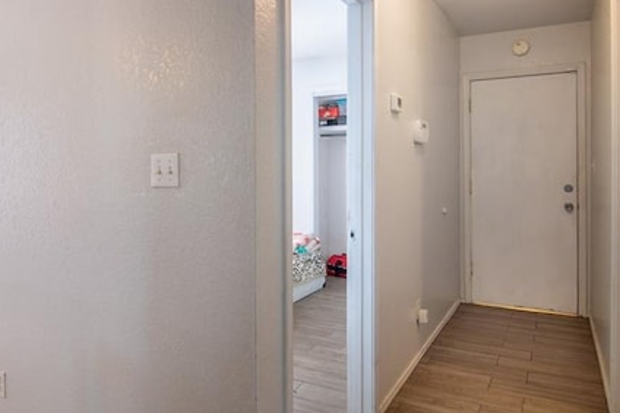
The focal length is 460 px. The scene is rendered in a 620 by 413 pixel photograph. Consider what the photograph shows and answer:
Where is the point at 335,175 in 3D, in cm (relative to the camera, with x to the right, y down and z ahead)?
(30, -40, 569)

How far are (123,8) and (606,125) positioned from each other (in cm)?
252

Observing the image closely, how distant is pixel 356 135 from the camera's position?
2.24 meters

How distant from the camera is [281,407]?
1.55 m

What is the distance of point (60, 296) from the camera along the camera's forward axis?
5.69 ft

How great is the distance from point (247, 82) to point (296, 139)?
4097 millimetres

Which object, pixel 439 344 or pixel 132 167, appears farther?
pixel 439 344

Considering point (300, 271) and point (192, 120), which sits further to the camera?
point (300, 271)

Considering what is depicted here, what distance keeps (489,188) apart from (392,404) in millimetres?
2486

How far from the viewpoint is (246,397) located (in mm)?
1432

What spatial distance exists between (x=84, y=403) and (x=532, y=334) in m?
3.14

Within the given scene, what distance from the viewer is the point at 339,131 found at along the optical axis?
5.45m

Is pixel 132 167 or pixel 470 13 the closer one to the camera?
pixel 132 167

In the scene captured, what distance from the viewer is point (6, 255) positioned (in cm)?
186

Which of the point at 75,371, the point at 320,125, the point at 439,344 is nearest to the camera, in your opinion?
the point at 75,371

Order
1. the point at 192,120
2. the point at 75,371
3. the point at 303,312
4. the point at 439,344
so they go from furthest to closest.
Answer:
the point at 303,312
the point at 439,344
the point at 75,371
the point at 192,120

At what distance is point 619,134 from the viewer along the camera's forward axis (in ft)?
7.48

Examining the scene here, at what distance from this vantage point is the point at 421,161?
3143 millimetres

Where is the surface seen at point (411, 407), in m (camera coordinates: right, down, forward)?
(0.51, 1.02, 2.51)

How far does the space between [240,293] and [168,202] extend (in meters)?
0.38

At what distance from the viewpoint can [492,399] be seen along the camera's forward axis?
103 inches

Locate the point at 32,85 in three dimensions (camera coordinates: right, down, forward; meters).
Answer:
(-1.10, -0.48, 1.72)

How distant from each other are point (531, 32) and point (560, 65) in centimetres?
38
